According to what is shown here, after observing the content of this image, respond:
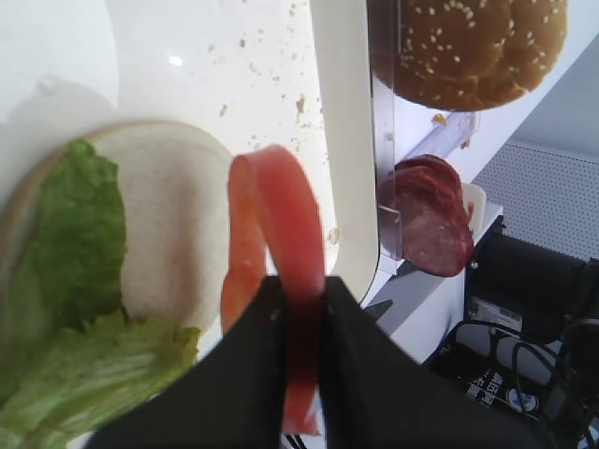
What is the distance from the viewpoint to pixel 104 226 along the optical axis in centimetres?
13.1

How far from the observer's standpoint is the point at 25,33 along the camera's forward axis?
0.121 m

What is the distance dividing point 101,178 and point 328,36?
0.407 feet

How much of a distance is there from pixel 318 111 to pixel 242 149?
53 millimetres

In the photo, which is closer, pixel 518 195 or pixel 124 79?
pixel 124 79

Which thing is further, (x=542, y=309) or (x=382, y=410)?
(x=542, y=309)

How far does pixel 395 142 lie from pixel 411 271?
0.181m

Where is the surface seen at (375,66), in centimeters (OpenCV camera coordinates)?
(3.5, -6.3, 21.3)

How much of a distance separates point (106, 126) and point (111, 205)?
2.9 centimetres

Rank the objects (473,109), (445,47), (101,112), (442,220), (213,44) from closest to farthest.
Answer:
(101,112) < (213,44) < (445,47) < (473,109) < (442,220)

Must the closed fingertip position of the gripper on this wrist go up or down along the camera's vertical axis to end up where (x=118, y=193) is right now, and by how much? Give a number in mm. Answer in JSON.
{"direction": "up", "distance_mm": 31}

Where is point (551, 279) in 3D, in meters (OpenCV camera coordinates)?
(0.225, 0.069, 0.415)

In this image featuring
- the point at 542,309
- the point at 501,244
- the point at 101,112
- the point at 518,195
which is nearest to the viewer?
the point at 101,112

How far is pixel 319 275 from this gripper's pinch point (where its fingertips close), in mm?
17

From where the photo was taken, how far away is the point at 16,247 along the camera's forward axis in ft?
0.401

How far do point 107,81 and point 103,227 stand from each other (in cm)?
4.5

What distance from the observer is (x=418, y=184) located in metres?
0.261

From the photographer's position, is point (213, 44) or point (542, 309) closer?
point (213, 44)

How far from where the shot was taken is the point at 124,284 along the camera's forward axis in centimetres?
15.2

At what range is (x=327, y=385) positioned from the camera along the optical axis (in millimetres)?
98

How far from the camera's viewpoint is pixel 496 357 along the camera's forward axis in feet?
1.672

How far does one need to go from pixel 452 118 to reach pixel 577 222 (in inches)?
60.84

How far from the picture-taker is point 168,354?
155mm

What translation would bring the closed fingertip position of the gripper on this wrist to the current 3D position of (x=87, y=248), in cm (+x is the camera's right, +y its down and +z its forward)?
(-6.1, -1.5, 1.0)

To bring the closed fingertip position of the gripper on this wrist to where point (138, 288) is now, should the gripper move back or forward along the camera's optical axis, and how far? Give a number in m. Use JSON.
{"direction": "forward", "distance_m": 0.036}

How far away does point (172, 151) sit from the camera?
15.2 cm

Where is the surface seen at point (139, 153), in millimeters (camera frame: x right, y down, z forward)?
(-50, -15, 142)
